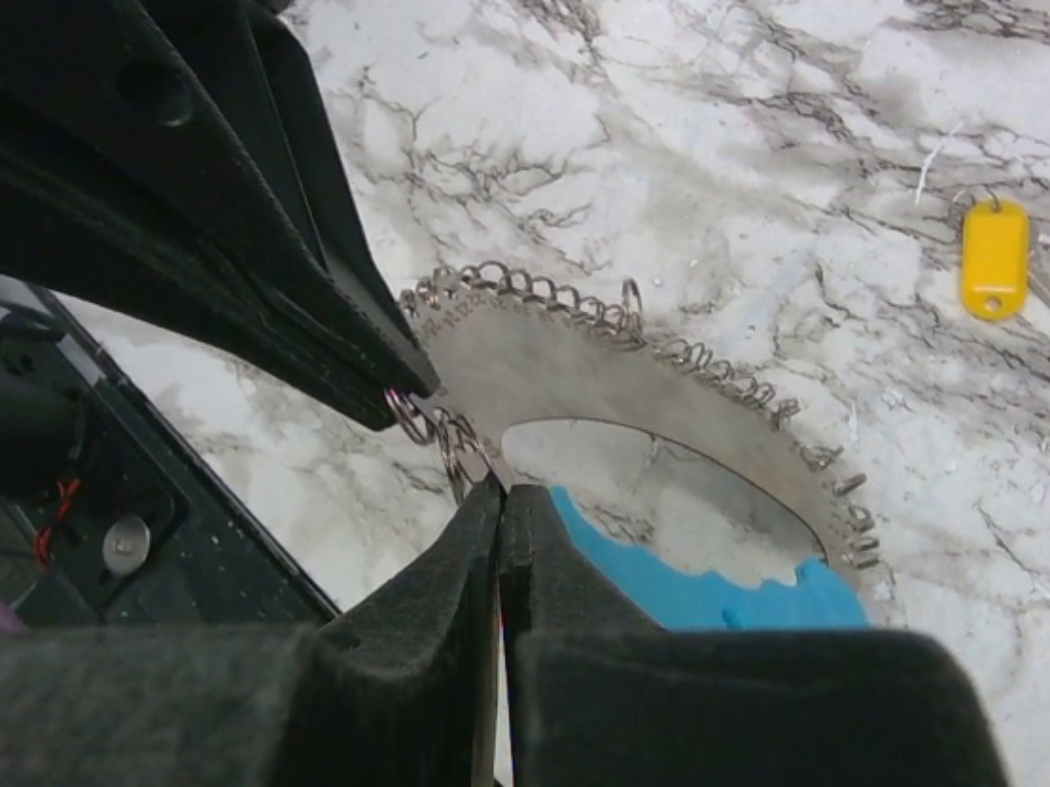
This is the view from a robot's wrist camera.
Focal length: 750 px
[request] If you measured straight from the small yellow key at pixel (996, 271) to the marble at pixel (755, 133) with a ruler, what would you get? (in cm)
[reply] 11.7
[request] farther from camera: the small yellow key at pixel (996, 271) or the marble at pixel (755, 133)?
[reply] marble
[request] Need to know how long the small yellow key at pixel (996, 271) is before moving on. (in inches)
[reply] 1.9
